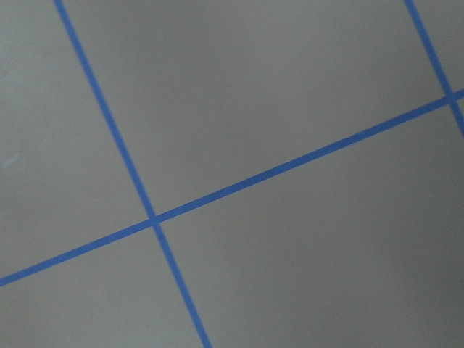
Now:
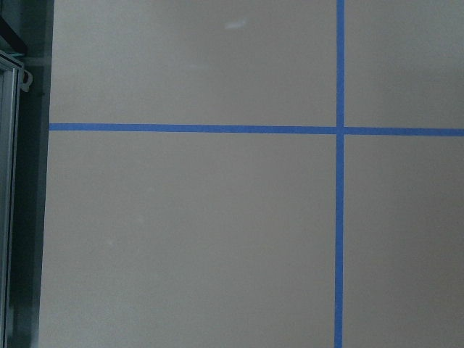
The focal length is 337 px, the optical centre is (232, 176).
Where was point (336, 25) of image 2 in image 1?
[106, 120]
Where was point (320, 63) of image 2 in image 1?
[107, 163]
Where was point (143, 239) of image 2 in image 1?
out of view
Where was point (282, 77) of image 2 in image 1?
[77, 192]
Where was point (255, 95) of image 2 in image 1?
[60, 220]
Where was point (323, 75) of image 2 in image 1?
[115, 174]
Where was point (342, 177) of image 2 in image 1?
[174, 265]
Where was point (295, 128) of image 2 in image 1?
[111, 236]
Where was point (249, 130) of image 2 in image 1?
[70, 256]
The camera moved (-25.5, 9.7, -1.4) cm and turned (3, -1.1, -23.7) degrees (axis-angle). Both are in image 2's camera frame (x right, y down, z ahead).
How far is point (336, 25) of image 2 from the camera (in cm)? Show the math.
Same point in image 1: (106, 120)
Lens distortion: small
Corrected for the turn = (106, 120) rotated by (-3, 1.1, 23.7) degrees = (143, 94)
Parallax in x = 143 − 336 = -193 px
Pixels from centre = 143 − 232 = -89 px
Depth = (focal length × move right − pixels from centre × move ahead) / parallax = (337 × (-25.5) − (-89) × (-1.4)) / (-193) = (-8593.5 − 124.6) / (-193) = -8718.1 / (-193) = 45.2 cm
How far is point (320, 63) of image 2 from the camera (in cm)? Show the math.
Same point in image 1: (107, 163)
Lens distortion: small
Corrected for the turn = (107, 163) rotated by (-3, 1.1, 23.7) degrees = (127, 133)
Parallax in x = 127 − 320 = -193 px
Pixels from centre = 127 − 232 = -105 px
Depth = (focal length × move right − pixels from centre × move ahead) / parallax = (337 × (-25.5) − (-105) × (-1.4)) / (-193) = (-8593.5 − 147) / (-193) = -8740.5 / (-193) = 45.3 cm
